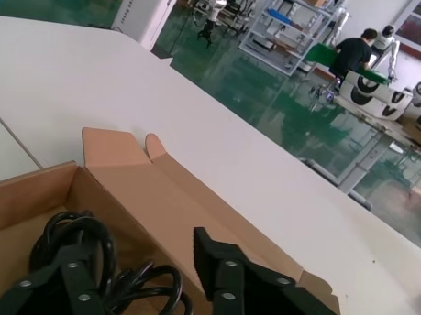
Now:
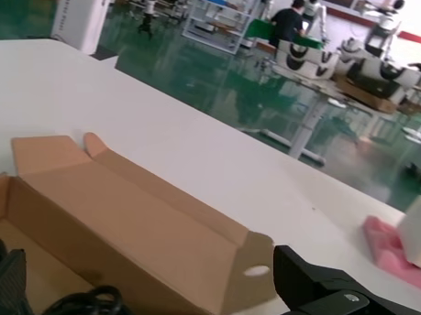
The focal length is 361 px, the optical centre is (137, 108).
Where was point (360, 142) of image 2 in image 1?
[413, 193]
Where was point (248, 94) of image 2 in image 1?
[296, 119]
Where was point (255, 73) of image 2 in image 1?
[308, 99]
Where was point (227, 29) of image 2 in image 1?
[287, 49]
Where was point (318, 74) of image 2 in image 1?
[385, 114]
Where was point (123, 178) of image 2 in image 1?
[180, 187]
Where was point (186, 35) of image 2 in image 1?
[243, 48]
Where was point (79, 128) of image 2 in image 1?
[140, 127]
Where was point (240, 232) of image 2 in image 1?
[296, 269]
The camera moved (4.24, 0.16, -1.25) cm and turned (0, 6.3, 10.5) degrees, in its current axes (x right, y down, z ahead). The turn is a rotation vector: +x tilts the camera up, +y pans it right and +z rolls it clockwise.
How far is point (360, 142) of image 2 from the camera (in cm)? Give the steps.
In image 1: (413, 193)
Lens distortion: too large to triangulate
Estimated depth: about 386.2 cm
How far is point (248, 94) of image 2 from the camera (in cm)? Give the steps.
In image 1: (296, 119)
Lens distortion: small
With the camera's turn undone = (296, 119) rotated by (0, -6.3, -10.5) degrees = (250, 94)
Parallax in x = 250 - 248 = 2 px, too small to triangulate
Estimated depth: about 431.0 cm
